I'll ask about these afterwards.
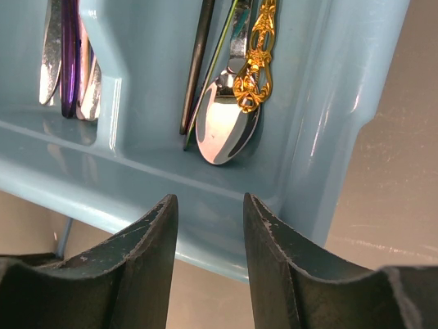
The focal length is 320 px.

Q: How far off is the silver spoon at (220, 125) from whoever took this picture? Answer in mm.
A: Roughly 205 millimetres
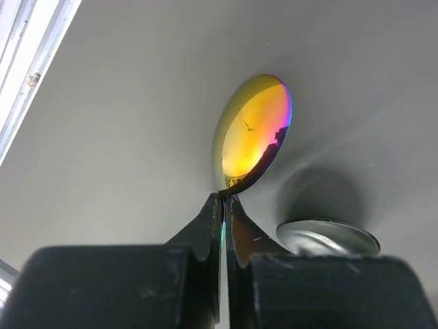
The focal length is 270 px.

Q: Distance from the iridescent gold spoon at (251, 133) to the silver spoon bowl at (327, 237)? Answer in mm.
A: Roughly 64 millimetres
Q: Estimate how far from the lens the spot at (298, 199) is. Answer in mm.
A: Roughly 144 millimetres
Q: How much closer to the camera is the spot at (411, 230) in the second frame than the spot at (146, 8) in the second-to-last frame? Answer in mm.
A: 45 millimetres
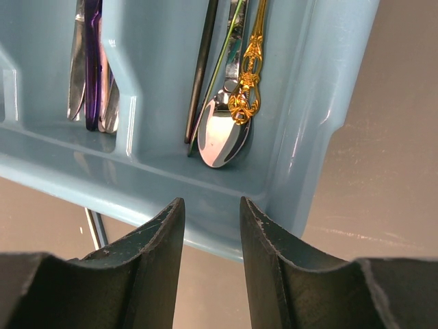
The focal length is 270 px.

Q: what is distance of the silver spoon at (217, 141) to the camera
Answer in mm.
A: Roughly 212 millimetres
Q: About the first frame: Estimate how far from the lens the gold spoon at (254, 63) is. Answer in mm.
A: Roughly 199 millimetres
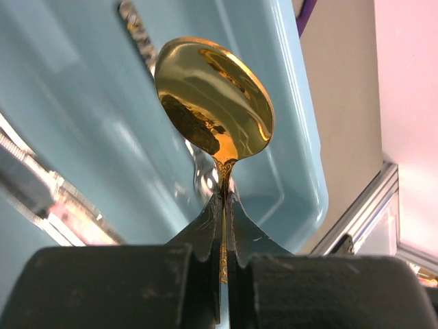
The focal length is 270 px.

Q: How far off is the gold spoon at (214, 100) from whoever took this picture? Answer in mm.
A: Roughly 115 millimetres
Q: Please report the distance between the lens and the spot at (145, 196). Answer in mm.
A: Roughly 238 millimetres
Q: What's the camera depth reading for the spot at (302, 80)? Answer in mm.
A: Roughly 200 millimetres
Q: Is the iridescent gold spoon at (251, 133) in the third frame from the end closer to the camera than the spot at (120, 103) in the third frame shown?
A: Yep
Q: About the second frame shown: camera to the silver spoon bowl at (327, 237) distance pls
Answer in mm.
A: Roughly 131 millimetres
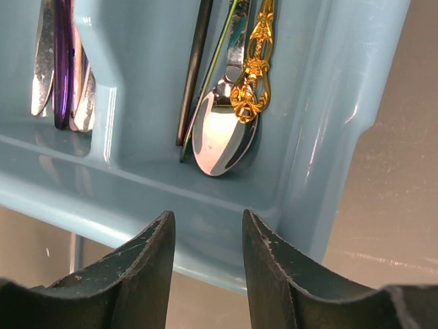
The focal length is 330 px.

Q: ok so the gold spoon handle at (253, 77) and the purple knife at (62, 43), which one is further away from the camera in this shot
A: The purple knife
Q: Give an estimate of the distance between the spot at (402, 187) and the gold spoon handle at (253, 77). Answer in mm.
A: Roughly 114 millimetres
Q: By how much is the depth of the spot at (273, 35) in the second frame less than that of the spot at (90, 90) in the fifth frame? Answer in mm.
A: 131 millimetres
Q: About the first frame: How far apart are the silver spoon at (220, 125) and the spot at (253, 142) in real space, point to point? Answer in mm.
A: Roughly 27 millimetres
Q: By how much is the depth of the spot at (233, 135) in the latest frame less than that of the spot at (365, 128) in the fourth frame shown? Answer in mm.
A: 264 millimetres
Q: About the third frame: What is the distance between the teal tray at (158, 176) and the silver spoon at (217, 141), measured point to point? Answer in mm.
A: Roughly 53 millimetres
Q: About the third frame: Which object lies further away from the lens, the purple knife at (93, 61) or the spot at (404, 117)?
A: The purple knife at (93, 61)
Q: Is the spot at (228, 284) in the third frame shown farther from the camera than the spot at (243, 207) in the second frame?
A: Yep
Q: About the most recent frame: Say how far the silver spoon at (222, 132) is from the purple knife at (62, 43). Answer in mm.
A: Roughly 140 millimetres
